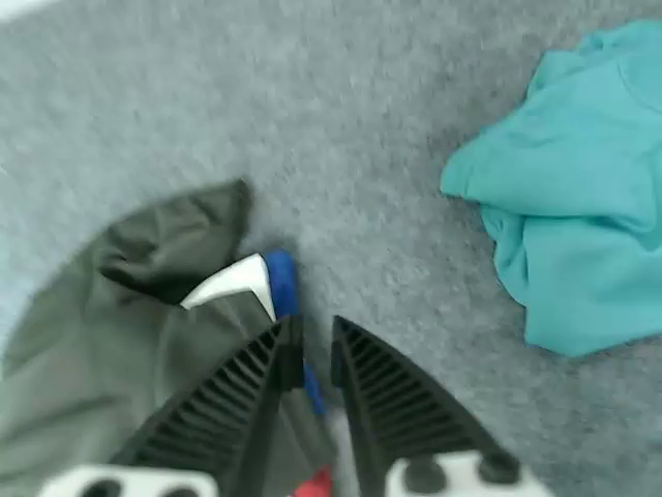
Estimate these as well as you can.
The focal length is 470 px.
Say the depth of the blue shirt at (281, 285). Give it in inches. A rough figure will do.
11 inches
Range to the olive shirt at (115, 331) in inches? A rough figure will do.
9 inches
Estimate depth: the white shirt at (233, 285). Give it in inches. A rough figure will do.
11 inches
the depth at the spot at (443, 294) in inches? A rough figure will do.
12 inches
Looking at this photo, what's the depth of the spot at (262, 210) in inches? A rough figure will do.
13 inches
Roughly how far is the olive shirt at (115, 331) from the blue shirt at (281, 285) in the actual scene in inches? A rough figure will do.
4 inches
